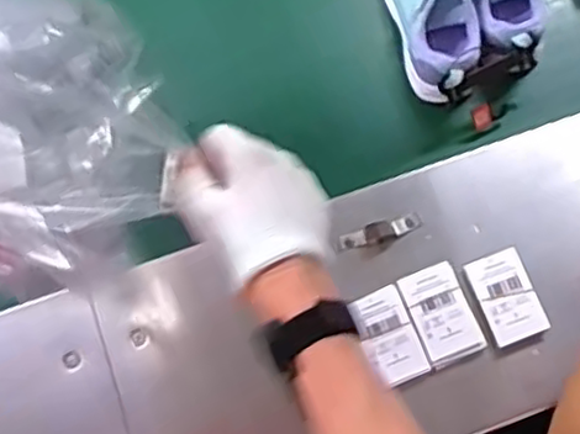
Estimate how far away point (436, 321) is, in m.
0.736
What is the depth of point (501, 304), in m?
0.743
